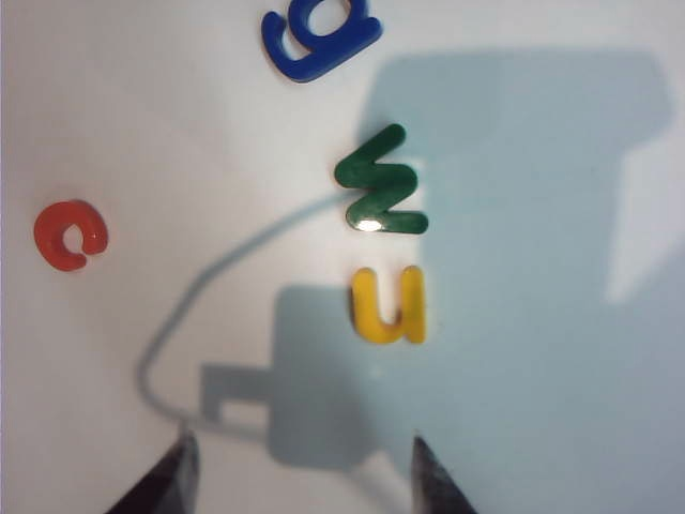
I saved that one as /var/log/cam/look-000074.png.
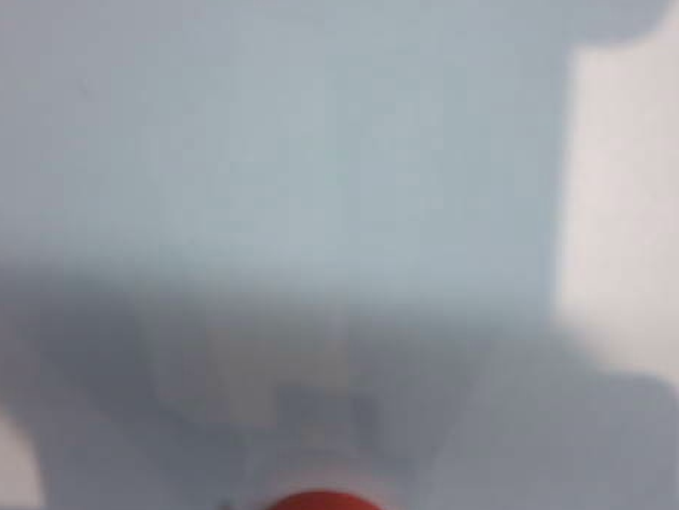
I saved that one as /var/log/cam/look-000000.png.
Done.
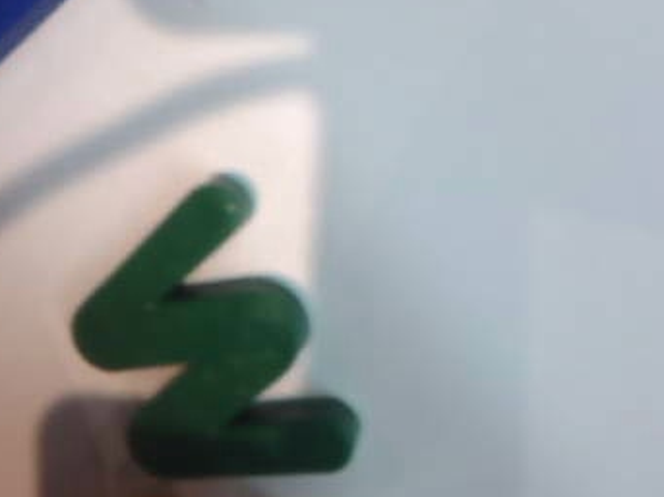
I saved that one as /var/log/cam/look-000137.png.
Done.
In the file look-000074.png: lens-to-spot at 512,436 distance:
0.152 m
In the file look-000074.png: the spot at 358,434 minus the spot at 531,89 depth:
0.027 m
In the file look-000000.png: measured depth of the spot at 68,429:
0.098 m
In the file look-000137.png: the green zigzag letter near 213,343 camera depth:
0.090 m
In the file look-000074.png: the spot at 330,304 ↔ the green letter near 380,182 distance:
0.042 m
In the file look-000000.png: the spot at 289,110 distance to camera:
0.082 m
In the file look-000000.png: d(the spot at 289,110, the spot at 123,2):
0.022 m
